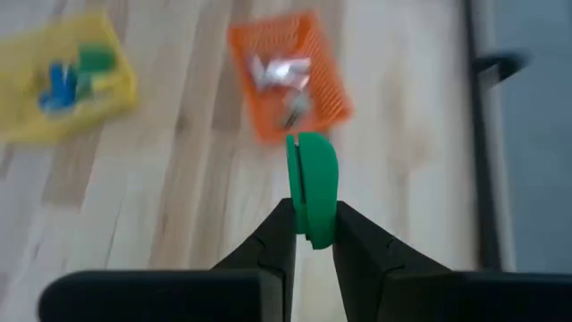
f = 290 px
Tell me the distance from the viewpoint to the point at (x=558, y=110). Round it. 44 cm
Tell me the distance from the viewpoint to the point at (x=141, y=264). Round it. 33 cm
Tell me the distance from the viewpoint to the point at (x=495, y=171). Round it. 38 cm
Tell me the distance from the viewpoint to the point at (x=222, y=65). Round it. 40 cm
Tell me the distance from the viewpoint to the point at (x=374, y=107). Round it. 40 cm
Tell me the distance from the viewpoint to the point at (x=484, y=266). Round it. 36 cm
